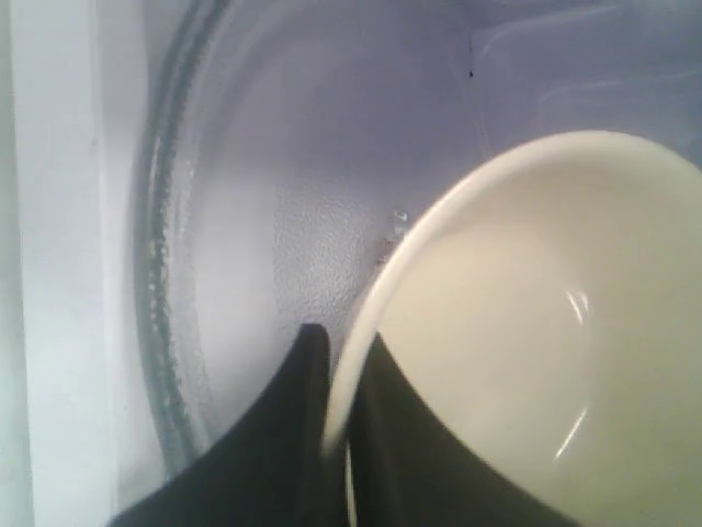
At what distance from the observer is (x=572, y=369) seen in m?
0.177

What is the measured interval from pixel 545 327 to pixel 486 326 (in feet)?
0.069

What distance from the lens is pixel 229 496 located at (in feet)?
0.213

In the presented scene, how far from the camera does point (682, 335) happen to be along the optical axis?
15.9 cm

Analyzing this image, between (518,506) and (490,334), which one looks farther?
(490,334)

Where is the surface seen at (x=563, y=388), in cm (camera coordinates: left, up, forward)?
(-6.9, -4.8, 17.6)

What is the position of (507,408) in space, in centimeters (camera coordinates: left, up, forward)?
(-5.0, -5.3, 17.1)

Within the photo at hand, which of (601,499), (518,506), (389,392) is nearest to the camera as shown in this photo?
(518,506)

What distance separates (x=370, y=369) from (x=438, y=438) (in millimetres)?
25

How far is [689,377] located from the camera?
0.158 meters

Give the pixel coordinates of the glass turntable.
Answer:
[221,276]

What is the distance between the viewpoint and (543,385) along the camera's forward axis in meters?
0.174

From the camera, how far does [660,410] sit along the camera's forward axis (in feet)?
0.532

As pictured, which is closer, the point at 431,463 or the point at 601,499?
the point at 431,463

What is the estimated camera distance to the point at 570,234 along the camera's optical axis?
0.162 meters

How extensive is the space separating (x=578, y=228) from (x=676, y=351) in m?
0.046

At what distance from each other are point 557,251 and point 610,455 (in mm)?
64

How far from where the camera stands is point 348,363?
0.102 m
